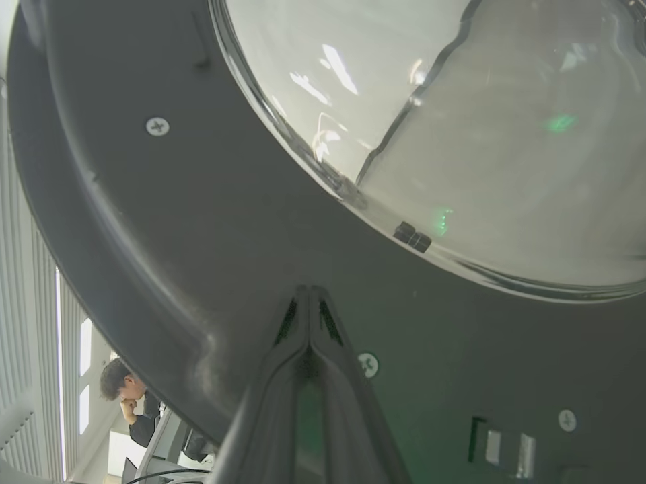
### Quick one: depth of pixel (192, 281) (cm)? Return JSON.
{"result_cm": 10.9}

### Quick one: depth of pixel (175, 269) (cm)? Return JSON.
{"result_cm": 10.8}

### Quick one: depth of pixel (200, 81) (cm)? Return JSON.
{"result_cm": 13.7}

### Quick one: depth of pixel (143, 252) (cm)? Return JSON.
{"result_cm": 10.7}

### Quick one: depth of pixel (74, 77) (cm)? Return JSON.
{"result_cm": 11.6}

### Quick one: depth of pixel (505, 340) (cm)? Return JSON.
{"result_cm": 13.6}

